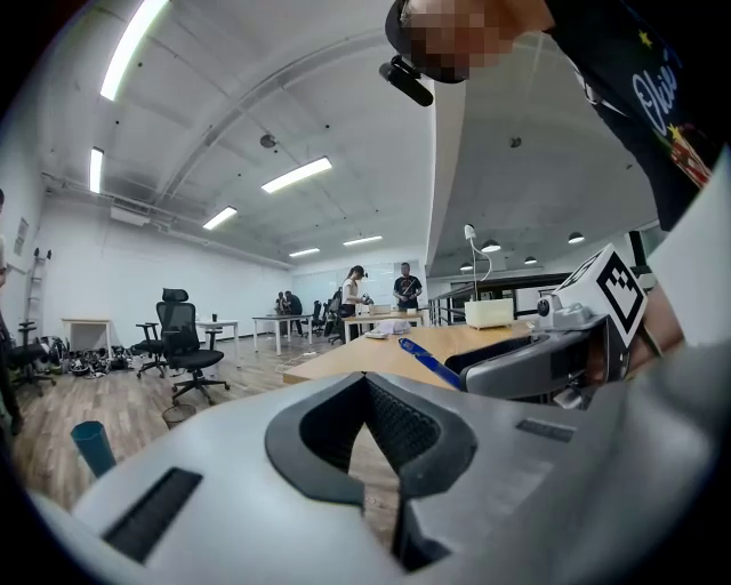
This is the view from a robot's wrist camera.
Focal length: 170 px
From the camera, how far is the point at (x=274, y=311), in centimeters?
596.4
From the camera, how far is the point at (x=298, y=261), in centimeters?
653.9
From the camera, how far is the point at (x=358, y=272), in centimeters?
296.1
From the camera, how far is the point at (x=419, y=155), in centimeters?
272.8
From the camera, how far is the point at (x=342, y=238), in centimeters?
618.0
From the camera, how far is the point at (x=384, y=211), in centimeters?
484.0
